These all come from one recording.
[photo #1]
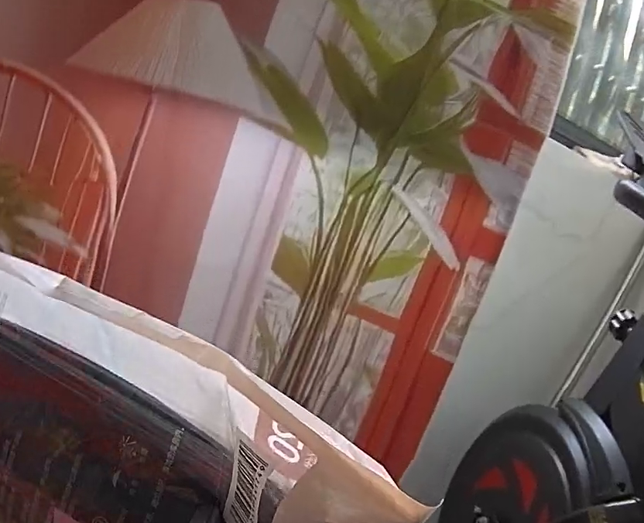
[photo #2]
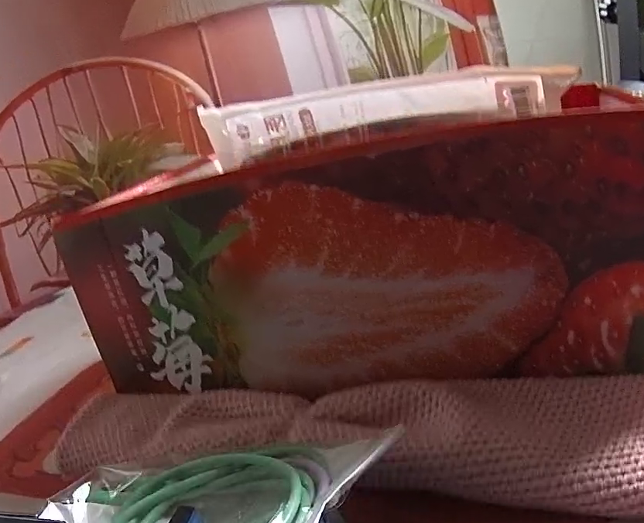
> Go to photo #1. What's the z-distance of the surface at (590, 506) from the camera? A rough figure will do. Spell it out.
Twenty-nine inches
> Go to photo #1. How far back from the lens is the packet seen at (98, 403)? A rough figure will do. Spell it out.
Six inches
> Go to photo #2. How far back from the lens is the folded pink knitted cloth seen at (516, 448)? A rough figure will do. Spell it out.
Seven inches
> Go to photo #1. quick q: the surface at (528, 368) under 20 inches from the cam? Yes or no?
No
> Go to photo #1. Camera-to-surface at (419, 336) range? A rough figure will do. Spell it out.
Thirty-one inches
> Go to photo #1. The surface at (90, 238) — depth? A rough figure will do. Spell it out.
Twenty-eight inches
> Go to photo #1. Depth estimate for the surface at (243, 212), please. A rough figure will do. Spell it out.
Twenty-eight inches
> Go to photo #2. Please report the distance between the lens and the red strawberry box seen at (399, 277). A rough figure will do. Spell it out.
Nine inches
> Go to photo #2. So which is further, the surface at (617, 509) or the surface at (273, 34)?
The surface at (273, 34)
